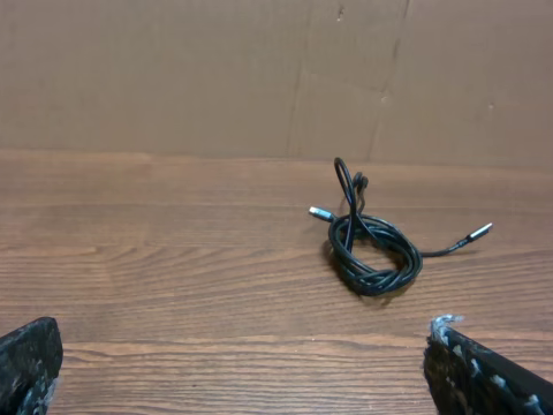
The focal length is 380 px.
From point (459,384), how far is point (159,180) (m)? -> approximately 0.481 metres
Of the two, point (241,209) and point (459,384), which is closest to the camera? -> point (459,384)
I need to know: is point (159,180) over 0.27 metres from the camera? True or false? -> true
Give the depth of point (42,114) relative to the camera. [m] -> approximately 0.528 metres
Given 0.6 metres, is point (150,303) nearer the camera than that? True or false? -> true
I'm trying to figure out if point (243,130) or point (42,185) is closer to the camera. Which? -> point (42,185)
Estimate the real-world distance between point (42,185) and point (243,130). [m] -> approximately 0.302 metres
